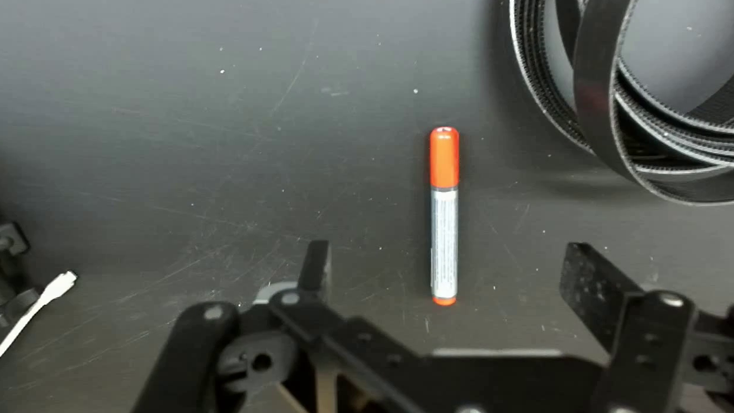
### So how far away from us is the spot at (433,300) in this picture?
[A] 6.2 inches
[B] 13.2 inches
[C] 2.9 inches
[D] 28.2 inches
B

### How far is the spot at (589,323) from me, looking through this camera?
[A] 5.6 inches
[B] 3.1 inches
A

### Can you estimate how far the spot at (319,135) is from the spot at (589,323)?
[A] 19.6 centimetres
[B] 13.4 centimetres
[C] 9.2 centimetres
A

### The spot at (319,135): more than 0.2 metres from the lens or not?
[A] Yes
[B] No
A

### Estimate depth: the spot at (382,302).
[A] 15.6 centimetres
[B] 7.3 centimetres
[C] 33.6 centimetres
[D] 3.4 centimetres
C

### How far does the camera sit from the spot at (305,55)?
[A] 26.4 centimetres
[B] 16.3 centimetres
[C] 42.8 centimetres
A

